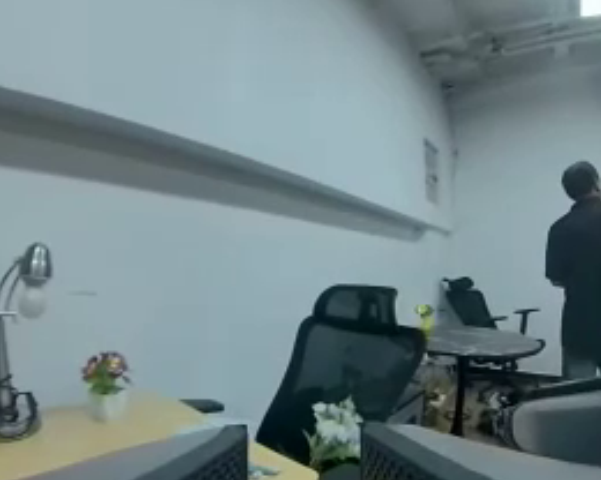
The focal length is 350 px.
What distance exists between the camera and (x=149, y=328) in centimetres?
110.9

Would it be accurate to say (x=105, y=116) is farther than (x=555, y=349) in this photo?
No

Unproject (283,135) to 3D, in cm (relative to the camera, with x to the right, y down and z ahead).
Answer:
(-7.5, -45.2, 146.4)

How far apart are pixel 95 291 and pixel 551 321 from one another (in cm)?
361.5

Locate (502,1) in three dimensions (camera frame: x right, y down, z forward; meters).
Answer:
(1.675, -2.025, 2.358)

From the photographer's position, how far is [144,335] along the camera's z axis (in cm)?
109.4

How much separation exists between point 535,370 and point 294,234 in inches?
113.58

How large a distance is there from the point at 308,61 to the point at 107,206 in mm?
1191

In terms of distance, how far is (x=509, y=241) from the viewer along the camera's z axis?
3184mm

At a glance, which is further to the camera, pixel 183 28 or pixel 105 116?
pixel 183 28

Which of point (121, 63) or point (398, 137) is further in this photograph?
point (398, 137)

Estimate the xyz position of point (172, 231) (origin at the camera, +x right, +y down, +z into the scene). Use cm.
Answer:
(-45.6, -3.0, 120.2)

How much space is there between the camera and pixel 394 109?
8.000 feet

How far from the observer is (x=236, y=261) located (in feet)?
4.707

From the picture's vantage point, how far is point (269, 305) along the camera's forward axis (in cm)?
156.9

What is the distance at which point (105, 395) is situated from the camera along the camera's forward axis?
66.2cm

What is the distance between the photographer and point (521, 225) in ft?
10.284

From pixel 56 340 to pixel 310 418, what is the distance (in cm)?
82.1

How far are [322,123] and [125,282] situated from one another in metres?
1.177

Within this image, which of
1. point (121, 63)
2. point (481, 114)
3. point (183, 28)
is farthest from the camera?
point (481, 114)

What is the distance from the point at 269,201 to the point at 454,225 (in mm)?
2639

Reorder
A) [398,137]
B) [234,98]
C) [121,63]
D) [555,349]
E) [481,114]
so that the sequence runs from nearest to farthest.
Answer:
[121,63] → [234,98] → [398,137] → [555,349] → [481,114]

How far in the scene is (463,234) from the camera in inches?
136.75
